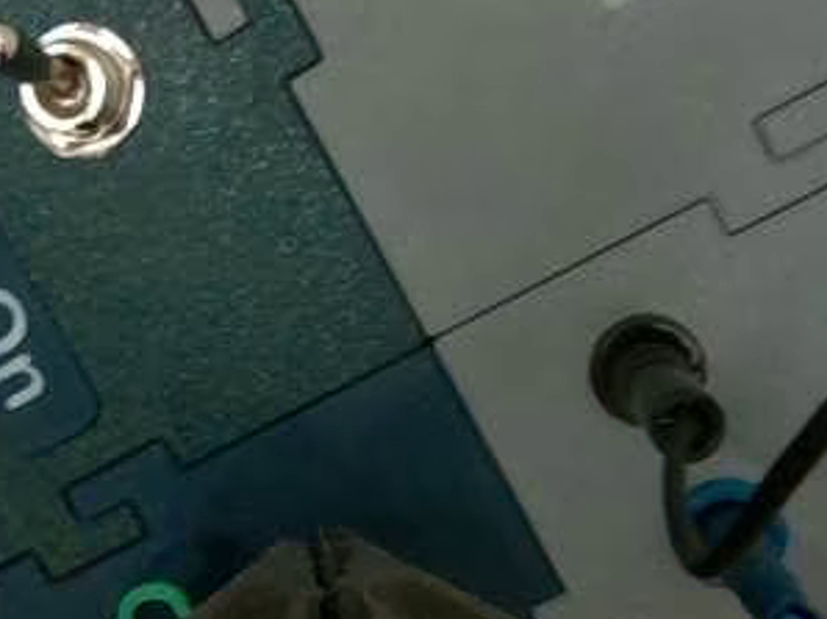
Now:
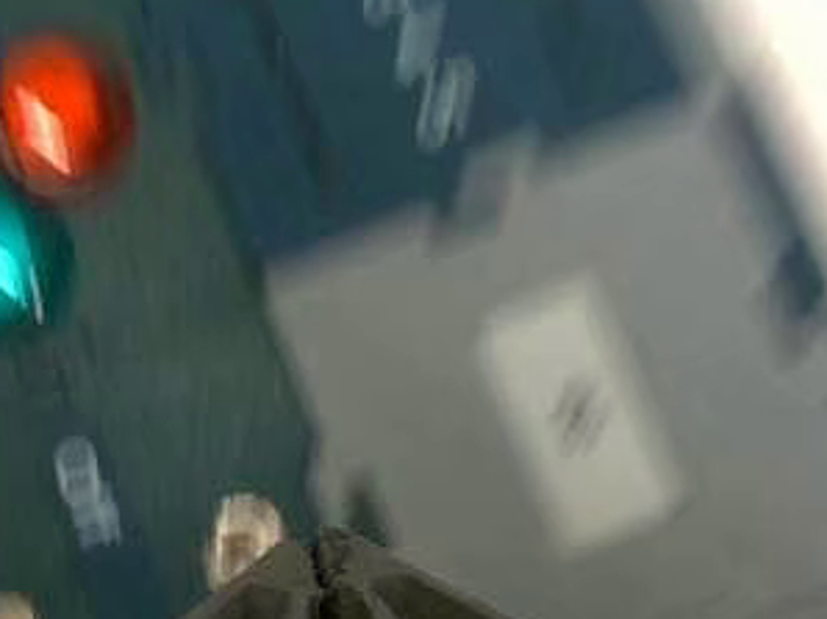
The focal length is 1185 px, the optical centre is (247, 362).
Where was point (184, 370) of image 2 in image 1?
out of view
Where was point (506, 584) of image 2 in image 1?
[516, 67]
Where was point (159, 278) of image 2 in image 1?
out of view
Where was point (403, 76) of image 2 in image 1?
out of view
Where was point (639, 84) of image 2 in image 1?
out of view
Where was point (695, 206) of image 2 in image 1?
out of view
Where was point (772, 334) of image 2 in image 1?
out of view
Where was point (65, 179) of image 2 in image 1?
out of view
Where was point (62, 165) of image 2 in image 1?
out of view
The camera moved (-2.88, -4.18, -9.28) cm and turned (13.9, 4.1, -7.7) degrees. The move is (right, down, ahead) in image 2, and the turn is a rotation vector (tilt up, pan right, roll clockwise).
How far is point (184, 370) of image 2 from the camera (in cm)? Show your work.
In image 1: out of view, so can't triangulate
Depth ≈ 25.1 cm
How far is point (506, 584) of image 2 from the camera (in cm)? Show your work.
In image 1: (516, 67)
Lens distortion: small
With the camera's turn undone = (516, 67) rotated by (-13.9, -4.1, 7.7) degrees = (439, 393)
Shift in y = 393 - 584 = -191 px
Pixels from centre = 393 - 362 = 31 px
Depth = (focal length * move down - pixels from centre * move ahead) / shift = (1185 * (-4.18) - 31 * (-9.28)) / (-191) = (-4953.3 - (-287.68)) / (-191) = -4665.62 / (-191) = 24.4 cm
